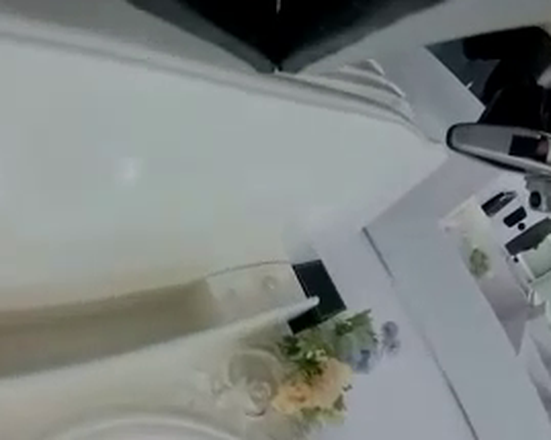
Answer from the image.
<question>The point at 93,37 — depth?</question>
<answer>About 13.8 cm</answer>
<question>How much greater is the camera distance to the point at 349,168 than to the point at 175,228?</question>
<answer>About 5.6 cm</answer>
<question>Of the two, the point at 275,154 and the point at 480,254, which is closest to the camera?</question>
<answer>The point at 275,154</answer>
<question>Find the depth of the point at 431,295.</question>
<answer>About 97.6 cm</answer>
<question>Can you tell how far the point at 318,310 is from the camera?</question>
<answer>About 57.3 cm</answer>
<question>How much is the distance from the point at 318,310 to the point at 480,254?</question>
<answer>About 118.3 cm</answer>
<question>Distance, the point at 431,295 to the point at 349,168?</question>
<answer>About 81.5 cm</answer>
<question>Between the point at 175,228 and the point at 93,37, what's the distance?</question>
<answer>About 20.5 cm</answer>
